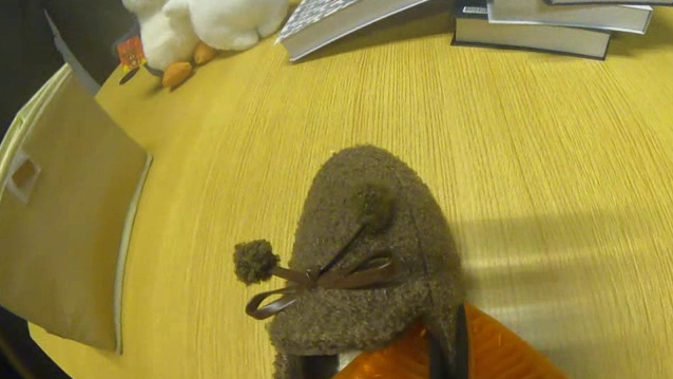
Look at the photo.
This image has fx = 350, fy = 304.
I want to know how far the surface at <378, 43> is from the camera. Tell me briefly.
The surface at <378, 43> sits 34.2 cm from the camera.

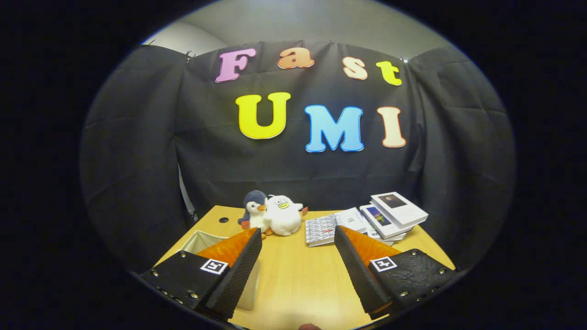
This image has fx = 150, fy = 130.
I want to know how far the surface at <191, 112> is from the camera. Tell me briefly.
The surface at <191, 112> sits 75.9 cm from the camera.

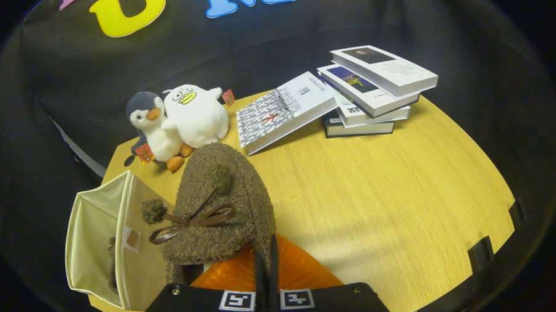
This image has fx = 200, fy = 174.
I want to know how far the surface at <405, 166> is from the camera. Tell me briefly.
The surface at <405, 166> sits 35.8 cm from the camera.

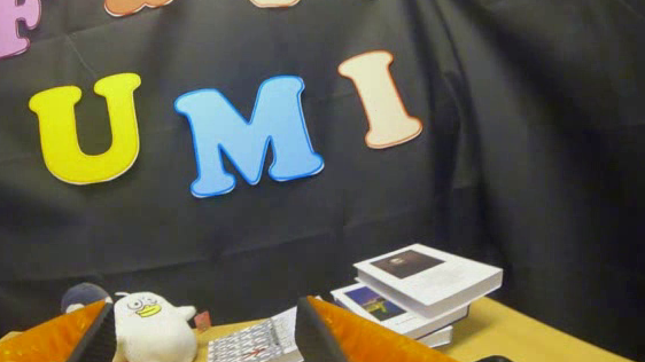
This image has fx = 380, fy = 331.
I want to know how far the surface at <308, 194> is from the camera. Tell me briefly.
The surface at <308, 194> sits 98.4 cm from the camera.

